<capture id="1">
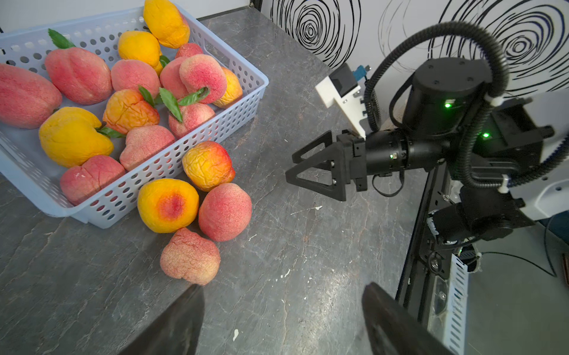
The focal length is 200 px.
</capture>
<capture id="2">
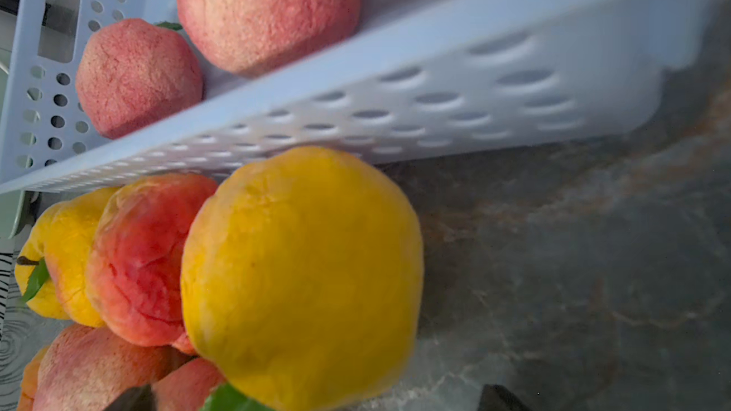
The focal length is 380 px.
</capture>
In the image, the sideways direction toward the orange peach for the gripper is left.
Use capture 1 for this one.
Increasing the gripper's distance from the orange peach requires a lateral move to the right.
